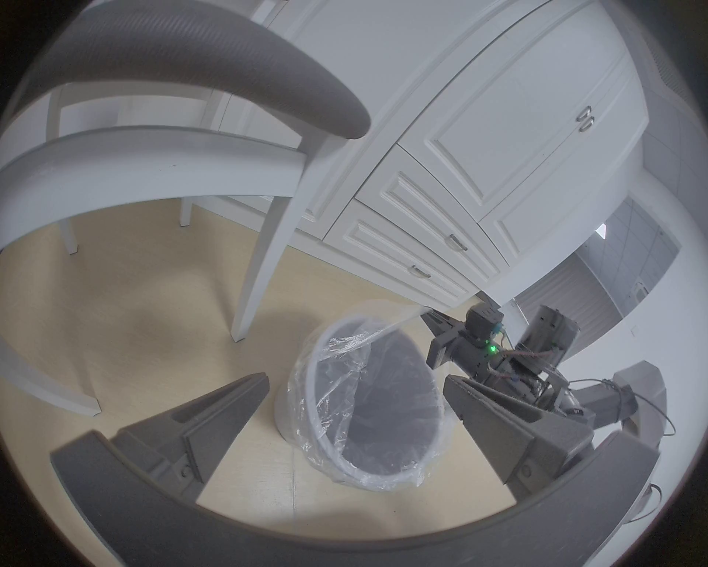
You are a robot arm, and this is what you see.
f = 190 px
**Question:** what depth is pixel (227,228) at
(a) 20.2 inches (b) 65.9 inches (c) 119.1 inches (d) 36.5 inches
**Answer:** (a)

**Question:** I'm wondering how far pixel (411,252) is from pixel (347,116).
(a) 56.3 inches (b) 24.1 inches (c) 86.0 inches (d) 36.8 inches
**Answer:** (b)

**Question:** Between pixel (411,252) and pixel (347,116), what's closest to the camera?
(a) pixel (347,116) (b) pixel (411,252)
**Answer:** (a)

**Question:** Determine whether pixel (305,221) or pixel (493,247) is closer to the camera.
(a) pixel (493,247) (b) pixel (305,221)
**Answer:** (b)

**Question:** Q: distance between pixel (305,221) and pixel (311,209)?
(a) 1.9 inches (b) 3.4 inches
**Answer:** (a)

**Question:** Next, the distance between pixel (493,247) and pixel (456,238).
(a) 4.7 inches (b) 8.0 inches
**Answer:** (b)

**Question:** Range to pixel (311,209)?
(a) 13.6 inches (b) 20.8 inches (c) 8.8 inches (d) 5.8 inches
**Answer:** (b)

